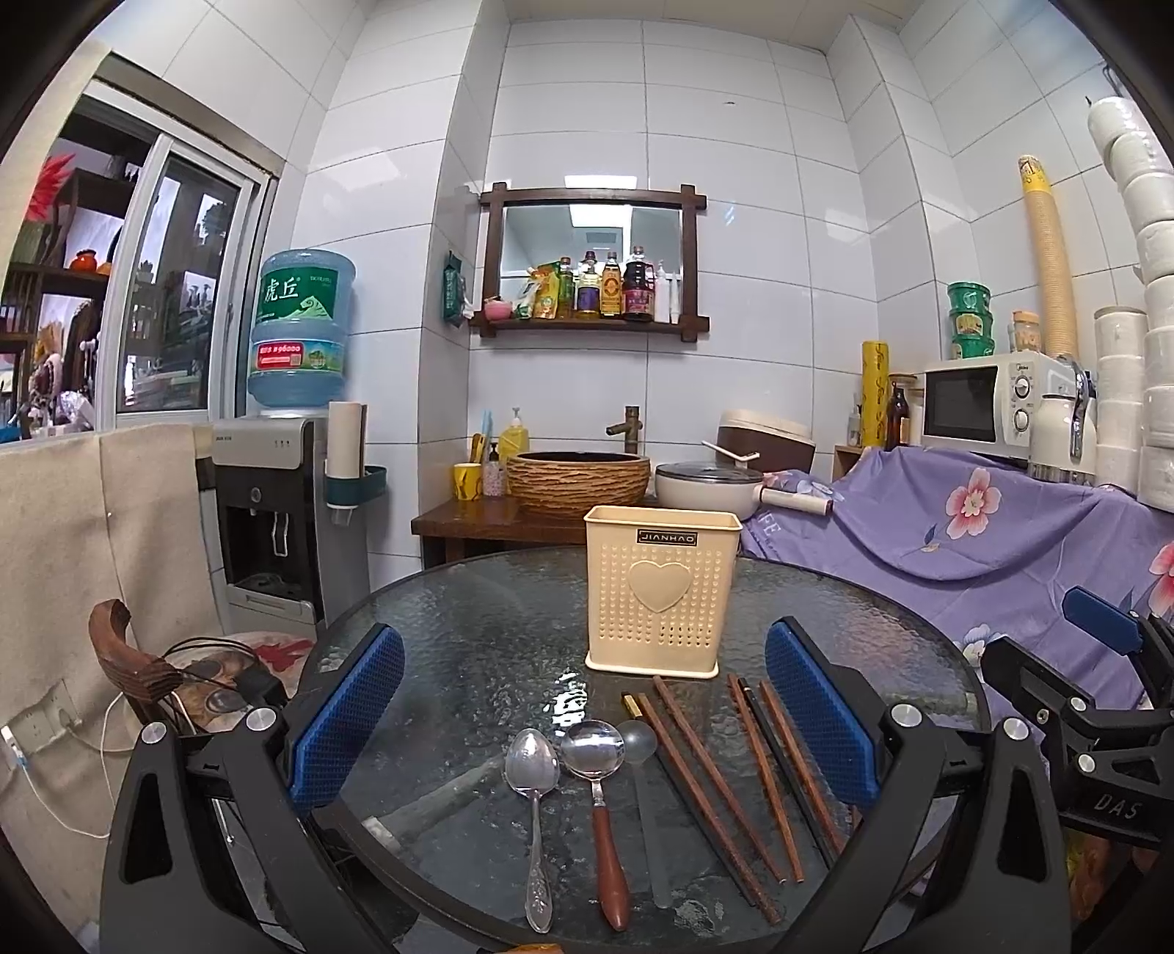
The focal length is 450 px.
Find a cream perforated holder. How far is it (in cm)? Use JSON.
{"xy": [658, 568], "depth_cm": 39.5}
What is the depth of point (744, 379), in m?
1.408
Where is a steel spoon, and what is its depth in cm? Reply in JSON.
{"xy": [532, 763], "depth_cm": 26.3}
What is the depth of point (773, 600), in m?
0.604
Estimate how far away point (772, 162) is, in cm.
126.0
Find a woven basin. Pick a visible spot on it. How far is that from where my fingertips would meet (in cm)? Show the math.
Where the fingertips would meet: pixel (585, 611), depth ≈ 13.1 cm
Woven basin: pixel (556, 481), depth ≈ 105.2 cm
Ahead = object depth − fingertip depth = 105.2 − 13.1 = 92.1 cm
Right of the fingertips ≈ -6.9 cm
Down from the fingertips ≈ -6.3 cm
Total distance = √(ahead² + right² + down²) = √(92.1² + (-6.9)² + (-6.3)²) = 92.6 cm
